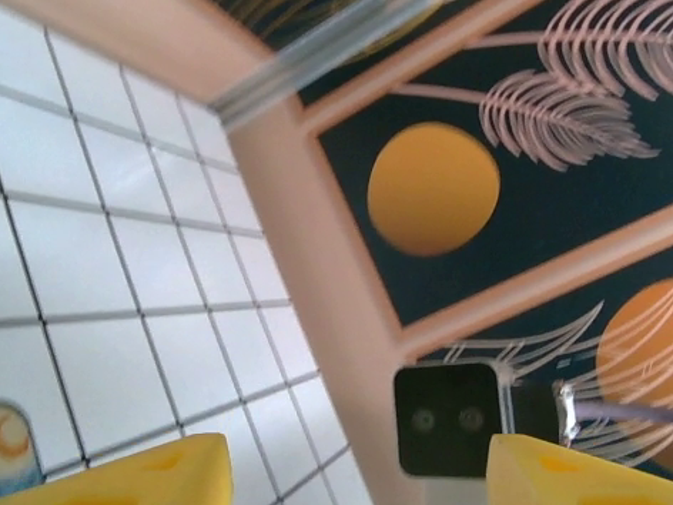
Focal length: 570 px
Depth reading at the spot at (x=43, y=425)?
Somewhere near 0.360 meters.

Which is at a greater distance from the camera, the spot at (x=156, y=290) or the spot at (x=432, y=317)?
The spot at (x=432, y=317) is further away.

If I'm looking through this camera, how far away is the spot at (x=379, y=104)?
Somewhere near 0.795 meters.

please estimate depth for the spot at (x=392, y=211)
0.780 meters or so.

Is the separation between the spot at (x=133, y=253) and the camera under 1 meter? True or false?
true

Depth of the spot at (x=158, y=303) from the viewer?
The spot at (x=158, y=303) sits about 0.516 meters away.

